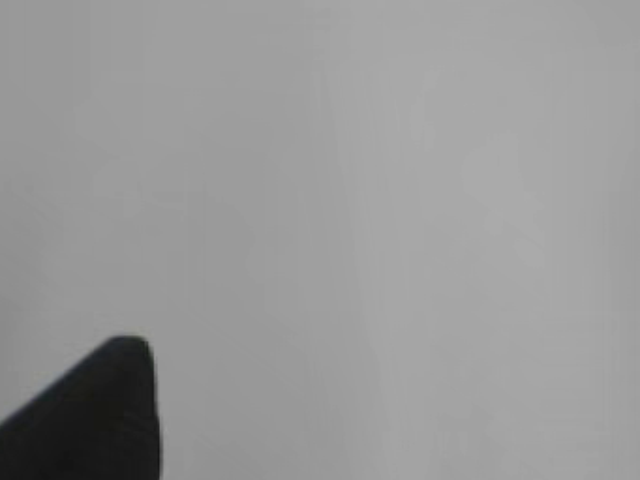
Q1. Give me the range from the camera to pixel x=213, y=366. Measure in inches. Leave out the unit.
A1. 16.2

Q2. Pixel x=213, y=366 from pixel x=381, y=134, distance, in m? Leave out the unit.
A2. 0.151

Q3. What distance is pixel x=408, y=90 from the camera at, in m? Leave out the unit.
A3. 0.500

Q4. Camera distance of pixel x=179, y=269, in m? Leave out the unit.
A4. 0.442

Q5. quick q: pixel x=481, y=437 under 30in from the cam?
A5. yes

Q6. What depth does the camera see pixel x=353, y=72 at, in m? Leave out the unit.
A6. 0.511

